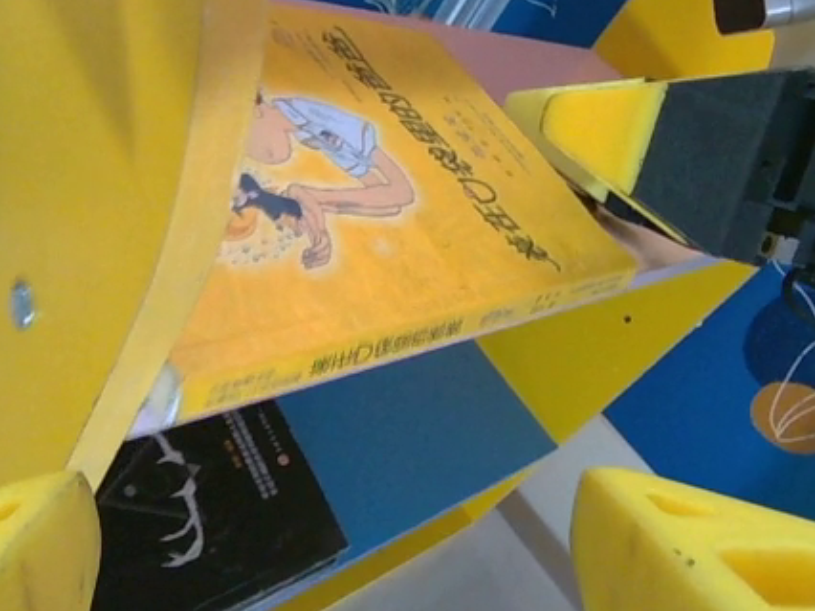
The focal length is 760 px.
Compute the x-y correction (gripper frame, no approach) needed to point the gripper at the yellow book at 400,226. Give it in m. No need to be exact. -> You'd move 0.02 meters right and 0.03 meters down.
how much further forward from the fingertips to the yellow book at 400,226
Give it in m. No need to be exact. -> About 0.14 meters, forward only.
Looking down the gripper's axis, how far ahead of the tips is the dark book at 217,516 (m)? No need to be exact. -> Roughly 0.22 meters ahead of the tips.
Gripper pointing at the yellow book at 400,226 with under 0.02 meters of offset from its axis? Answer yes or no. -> no
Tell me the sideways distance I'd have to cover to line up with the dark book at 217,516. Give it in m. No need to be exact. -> 0.06 meters left or so.
